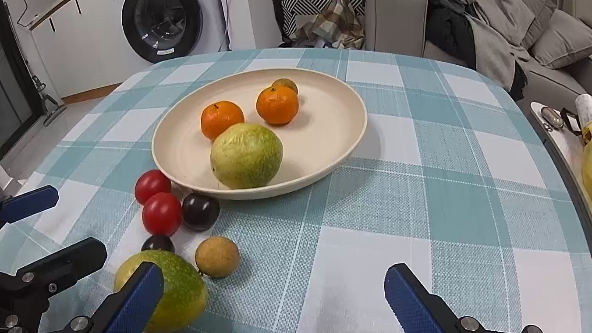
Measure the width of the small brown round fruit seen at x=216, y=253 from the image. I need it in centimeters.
approximately 2.6 cm
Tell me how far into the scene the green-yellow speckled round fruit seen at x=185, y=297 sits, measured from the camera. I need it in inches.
approximately 4.6 in
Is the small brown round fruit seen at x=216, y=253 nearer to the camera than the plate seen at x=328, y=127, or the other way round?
the small brown round fruit
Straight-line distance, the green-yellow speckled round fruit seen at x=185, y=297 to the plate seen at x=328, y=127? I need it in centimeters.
approximately 18.8 cm
